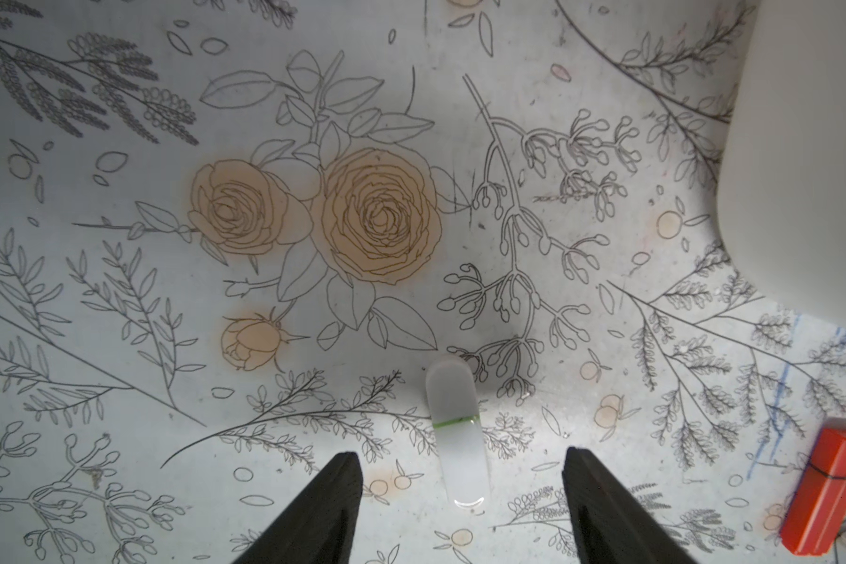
**How should the jaws travel relative to themselves to get to the red drive located at (817, 512) (centimetres)? Return JSON. Positive means right and up and forward.**
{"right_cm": 15.3, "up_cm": -5.4, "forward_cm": 1.5}

**Please estimate how far the white flash drive located at (456, 428) lies ahead of the gripper tips along its pointing axis. Answer in centimetres. Return JSON.**
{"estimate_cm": 1.5}

